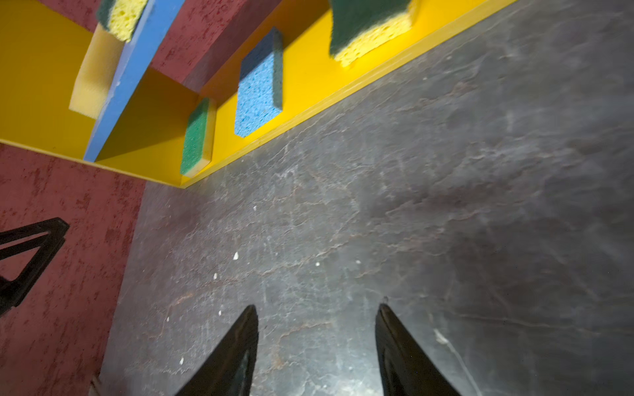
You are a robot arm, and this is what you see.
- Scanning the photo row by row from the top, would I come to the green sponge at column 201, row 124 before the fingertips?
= yes
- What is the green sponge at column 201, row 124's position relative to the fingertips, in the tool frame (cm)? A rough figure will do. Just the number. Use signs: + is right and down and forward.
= (-18, -2, +30)
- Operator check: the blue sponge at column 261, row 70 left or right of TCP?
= left
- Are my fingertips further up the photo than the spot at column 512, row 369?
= yes
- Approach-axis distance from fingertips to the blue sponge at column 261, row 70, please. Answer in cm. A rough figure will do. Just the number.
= 25
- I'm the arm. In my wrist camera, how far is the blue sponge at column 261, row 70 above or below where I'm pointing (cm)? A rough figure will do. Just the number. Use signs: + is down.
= -9
